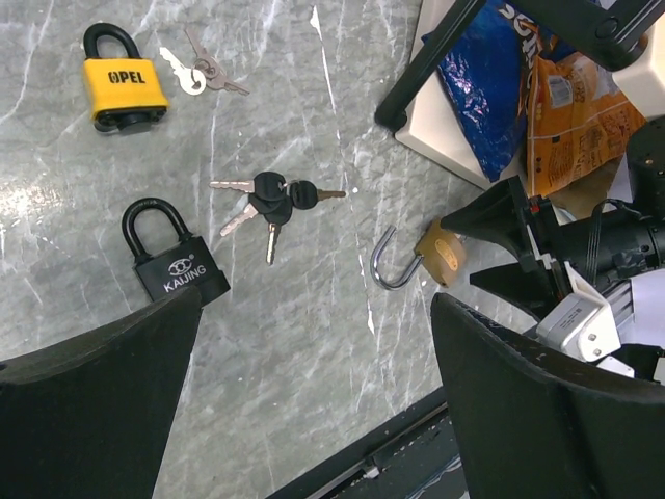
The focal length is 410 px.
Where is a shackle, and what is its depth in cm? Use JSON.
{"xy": [98, 30], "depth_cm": 26.9}
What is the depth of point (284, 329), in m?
0.372
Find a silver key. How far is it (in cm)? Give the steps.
Pixel: (250, 212)
Edge pixels: (224, 236), (254, 207)
Apparent span = √((254 − 224)² + (236 − 207)²) = 42 px
Physical span ≈ 3.5 cm
Distance from the camera = focal length × physical span / apparent span = 410 × 3.5 / 42 = 34.2 cm
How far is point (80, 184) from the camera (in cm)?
27.8
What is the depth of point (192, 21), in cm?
31.5
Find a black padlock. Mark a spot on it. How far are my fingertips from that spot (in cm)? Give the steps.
Where the fingertips would meet: at (314, 300), depth ≈ 14.9 cm
Black padlock: at (188, 264), depth ≈ 29.5 cm
Forward = object depth − fingertip depth = 29.5 − 14.9 = 14.6 cm
Right of the fingertips ≈ -9.8 cm
Down from the fingertips ≈ -0.9 cm
Straight-line distance = √(forward² + right² + down²) = √(14.6² + (-9.8)² + (-0.9)²) = 17.6 cm
